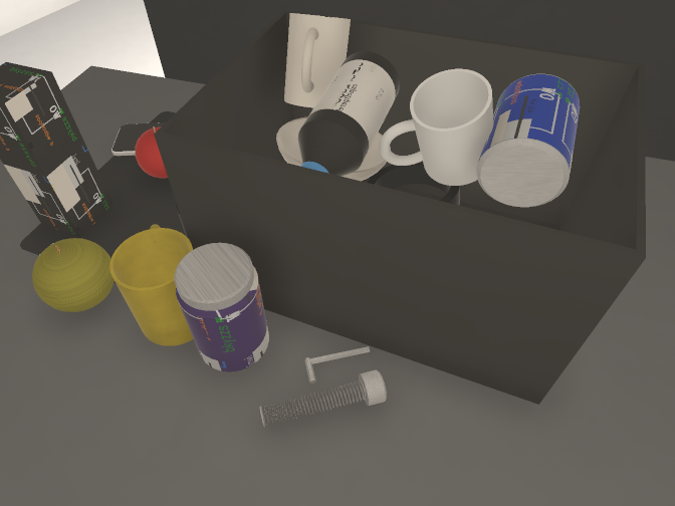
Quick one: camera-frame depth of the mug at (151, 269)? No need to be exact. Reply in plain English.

It's roughly 54 cm from the lens.

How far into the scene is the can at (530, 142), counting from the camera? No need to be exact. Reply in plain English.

About 41 cm.

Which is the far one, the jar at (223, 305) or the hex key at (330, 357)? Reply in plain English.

The hex key is the farther one.

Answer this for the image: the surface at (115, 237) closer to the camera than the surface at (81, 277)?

no

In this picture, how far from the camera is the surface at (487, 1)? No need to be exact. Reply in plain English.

That's 86 cm.

